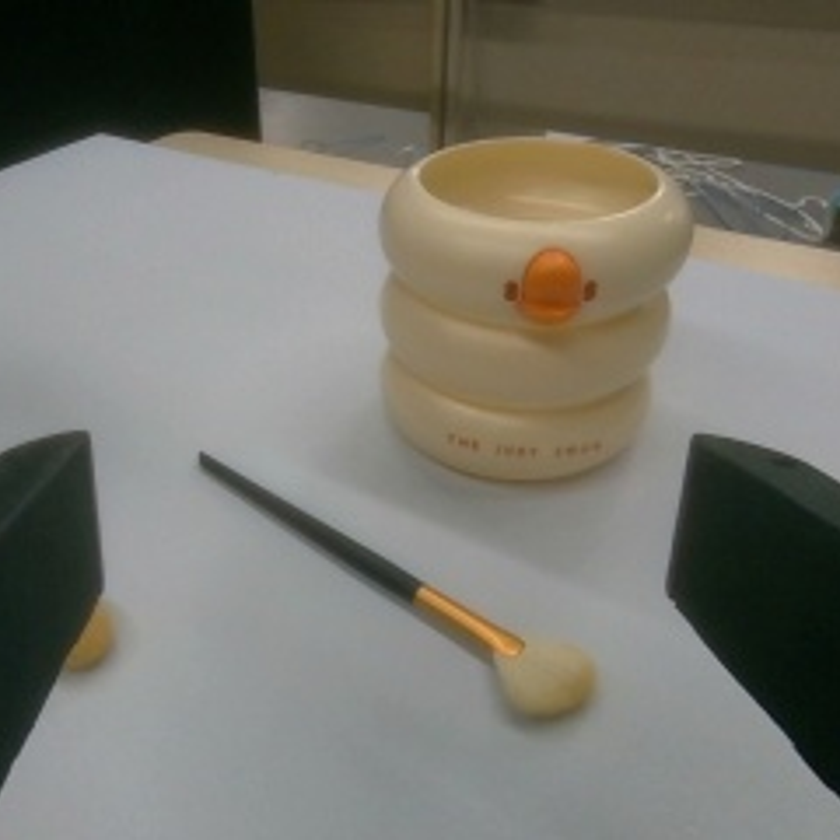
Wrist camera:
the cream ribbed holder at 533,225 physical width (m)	0.09
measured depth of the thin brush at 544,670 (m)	0.21
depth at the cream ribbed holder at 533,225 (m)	0.22
